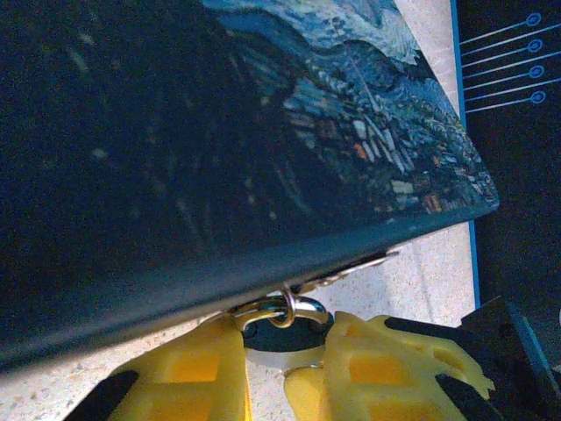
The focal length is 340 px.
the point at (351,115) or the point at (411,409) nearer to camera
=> Between the point at (351,115) and the point at (411,409), the one more in the foreground is the point at (411,409).
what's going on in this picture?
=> a gripper with two ridged fingers is by a metal ring under the edge of a dark object with a painted, starry night style picture on it, all above a pale speckled surface.
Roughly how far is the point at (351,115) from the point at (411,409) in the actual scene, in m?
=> As the crow flies, the point at (351,115) to the point at (411,409) is 0.056 meters.
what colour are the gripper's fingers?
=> they're yellow.
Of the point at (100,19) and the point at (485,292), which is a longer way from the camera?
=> Looking at the point at (100,19) and the point at (485,292), the one further back is the point at (485,292).
